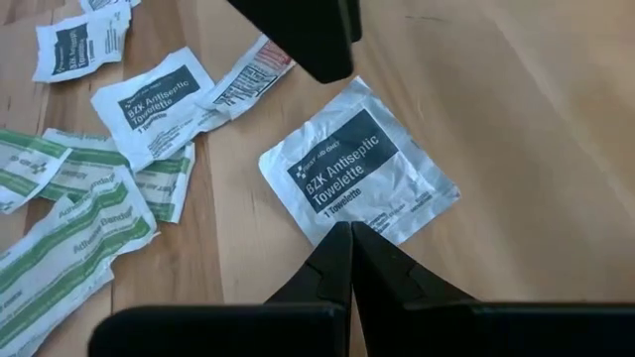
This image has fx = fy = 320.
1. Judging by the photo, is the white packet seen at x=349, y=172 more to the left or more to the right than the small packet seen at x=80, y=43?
Right
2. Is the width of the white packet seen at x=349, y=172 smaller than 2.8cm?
No
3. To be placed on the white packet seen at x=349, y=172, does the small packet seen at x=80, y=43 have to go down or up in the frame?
Down
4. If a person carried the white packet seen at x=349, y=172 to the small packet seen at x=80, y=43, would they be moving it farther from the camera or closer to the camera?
Farther
